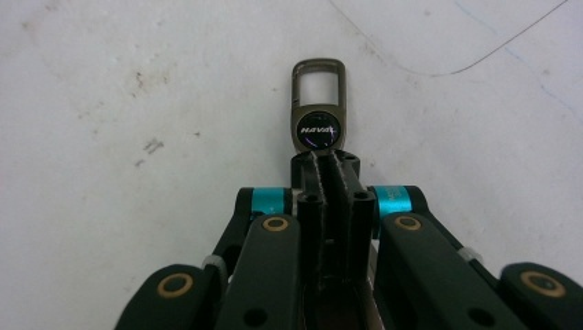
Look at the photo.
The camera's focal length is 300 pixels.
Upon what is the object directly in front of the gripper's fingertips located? On the whitish surface.
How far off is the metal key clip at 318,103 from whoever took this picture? ~4.7 in
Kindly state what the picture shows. The picture shows a black robotic gripper at a metal key clip on a whitish, marked surface.
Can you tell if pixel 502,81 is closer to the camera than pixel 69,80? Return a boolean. True
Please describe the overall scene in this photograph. A black robotic gripper with blue accents and brass-coloured rings at its joints extends from the bottom of the view over a whitish surface. Just beyond the fingertips is a metal key clip with a round black emblem reading "HAVAL". The surface bears several dark smudges, and a thin dark line curves across its upper right.
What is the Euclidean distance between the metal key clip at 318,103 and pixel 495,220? ~3.1 in
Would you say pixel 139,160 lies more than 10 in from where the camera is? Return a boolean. False
